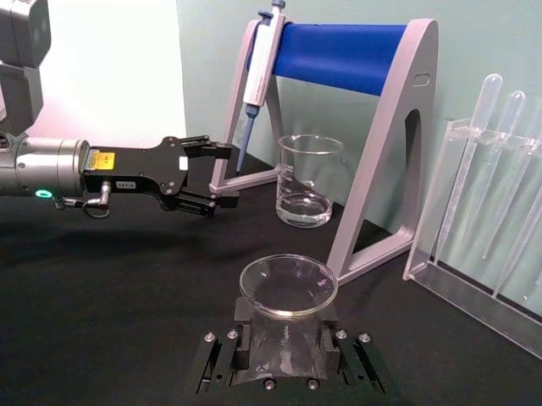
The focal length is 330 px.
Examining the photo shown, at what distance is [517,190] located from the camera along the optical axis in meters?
0.34

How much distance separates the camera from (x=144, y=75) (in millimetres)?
948

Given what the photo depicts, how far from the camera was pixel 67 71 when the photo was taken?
854mm

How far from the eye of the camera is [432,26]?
29.8 cm

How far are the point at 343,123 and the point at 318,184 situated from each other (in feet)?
0.43

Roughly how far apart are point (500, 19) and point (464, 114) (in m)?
0.09

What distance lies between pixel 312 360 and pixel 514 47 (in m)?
0.36

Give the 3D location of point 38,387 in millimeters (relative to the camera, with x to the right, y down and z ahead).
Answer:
(-178, 143, 256)

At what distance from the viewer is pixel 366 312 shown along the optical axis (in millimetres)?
344

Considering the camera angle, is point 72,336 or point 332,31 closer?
point 72,336

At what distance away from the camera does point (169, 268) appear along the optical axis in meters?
0.39

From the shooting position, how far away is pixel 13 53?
22.2 cm

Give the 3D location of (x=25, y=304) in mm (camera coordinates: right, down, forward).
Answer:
(-244, 102, 331)

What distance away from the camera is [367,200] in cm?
34.9

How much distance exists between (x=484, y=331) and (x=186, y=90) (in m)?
0.93

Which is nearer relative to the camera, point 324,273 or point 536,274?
point 324,273

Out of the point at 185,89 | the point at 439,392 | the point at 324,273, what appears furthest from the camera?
the point at 185,89
